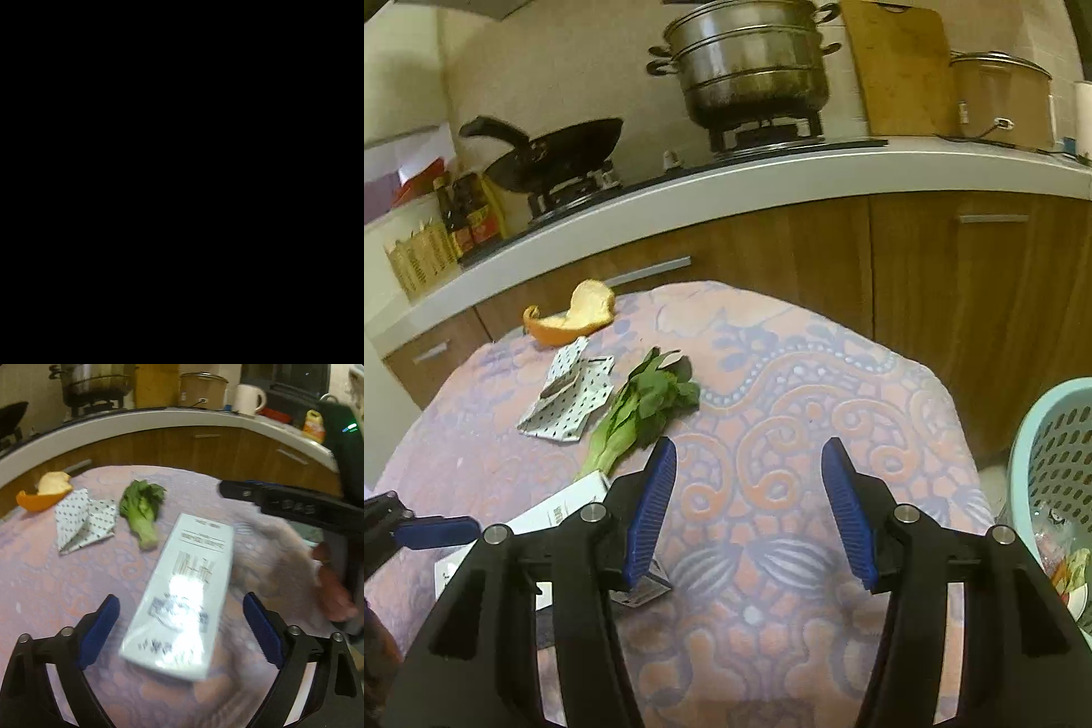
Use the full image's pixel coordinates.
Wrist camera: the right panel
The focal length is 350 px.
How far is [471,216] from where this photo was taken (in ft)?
2.34

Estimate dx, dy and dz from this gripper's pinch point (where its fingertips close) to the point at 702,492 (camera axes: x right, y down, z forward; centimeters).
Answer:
(-2.4, 3.0, 4.2)

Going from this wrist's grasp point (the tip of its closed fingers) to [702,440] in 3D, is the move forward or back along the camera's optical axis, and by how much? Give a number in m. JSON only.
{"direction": "forward", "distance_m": 0.069}

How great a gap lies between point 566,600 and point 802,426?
6.19 inches

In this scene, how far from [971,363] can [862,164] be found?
41.0cm

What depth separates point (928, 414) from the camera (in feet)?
0.56

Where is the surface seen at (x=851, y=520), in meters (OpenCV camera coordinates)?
(0.032, 0.042, 0.081)

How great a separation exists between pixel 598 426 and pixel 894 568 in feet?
0.62

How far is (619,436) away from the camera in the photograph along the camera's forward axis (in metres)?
0.20

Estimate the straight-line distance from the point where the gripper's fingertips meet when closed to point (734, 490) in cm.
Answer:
4.8

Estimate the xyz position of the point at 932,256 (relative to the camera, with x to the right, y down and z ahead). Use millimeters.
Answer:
(279, -149, 397)

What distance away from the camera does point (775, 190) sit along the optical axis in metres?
0.35

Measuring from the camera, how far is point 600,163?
1.934 feet

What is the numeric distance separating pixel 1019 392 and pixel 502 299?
99.7 centimetres

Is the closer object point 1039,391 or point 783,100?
point 783,100

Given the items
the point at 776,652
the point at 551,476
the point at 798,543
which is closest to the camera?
the point at 776,652

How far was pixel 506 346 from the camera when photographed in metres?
0.37

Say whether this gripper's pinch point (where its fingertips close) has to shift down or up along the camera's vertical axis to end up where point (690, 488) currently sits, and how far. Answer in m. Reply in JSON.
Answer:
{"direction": "down", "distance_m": 0.029}

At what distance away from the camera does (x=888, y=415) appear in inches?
6.93

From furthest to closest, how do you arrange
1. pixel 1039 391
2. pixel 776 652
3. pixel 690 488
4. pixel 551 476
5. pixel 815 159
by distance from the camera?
pixel 1039 391
pixel 815 159
pixel 551 476
pixel 690 488
pixel 776 652

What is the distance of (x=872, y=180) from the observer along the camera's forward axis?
33.5 cm

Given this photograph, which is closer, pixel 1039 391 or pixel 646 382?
pixel 646 382

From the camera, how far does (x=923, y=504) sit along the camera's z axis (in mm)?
132

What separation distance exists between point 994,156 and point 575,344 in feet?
1.77

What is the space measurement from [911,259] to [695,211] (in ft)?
0.95

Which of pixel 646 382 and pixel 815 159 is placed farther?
pixel 815 159

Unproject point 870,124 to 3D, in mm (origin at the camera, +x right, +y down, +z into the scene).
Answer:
(366, -647, 703)
